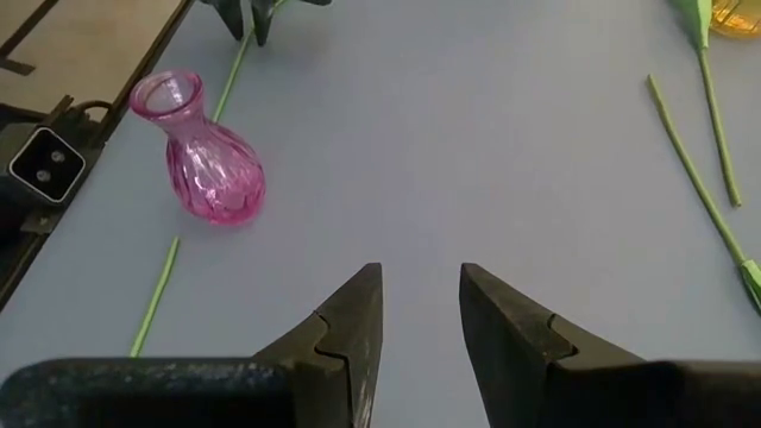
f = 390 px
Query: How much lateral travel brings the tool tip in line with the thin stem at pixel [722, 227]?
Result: 23.9 centimetres right
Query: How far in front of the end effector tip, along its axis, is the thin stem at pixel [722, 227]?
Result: 16.7 centimetres
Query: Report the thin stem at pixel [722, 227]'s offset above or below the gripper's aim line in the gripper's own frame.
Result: 5.1 centimetres down
